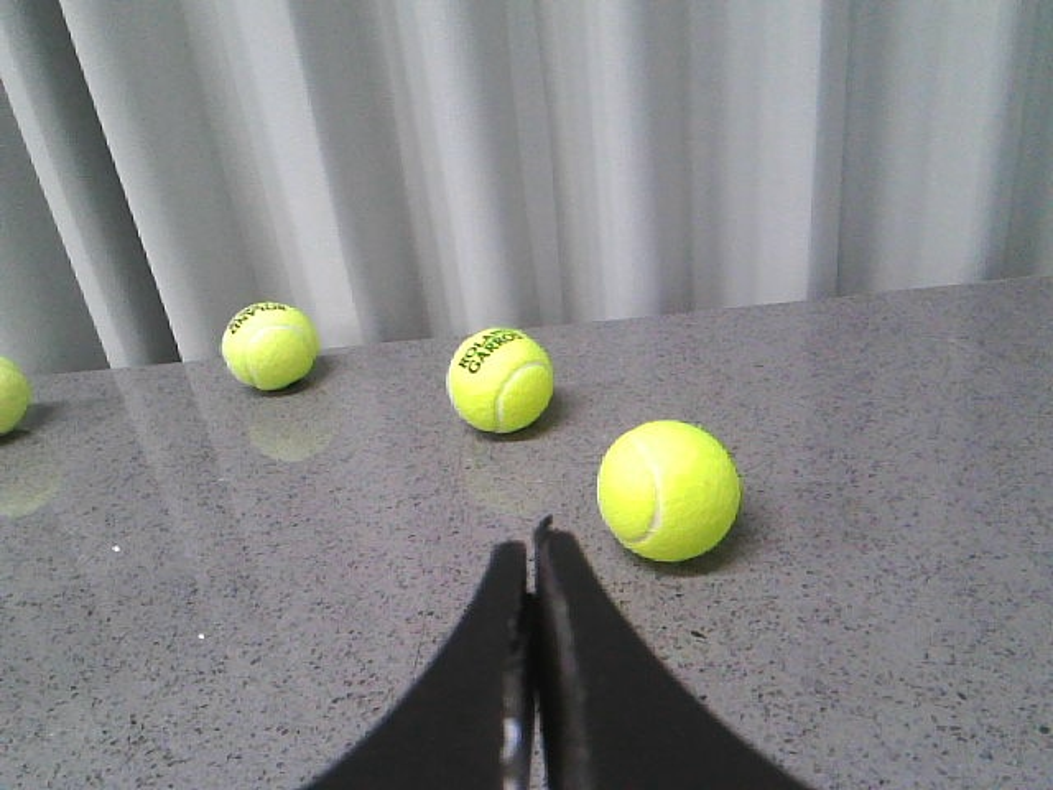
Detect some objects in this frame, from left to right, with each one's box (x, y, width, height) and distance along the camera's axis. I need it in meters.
gray curtain: [0, 0, 1053, 370]; 0.664 m
yellow tennis ball: [220, 301, 99, 89]; 0.594 m
yellow tennis ball: [446, 328, 108, 105]; 0.491 m
yellow tennis ball: [597, 421, 145, 140]; 0.362 m

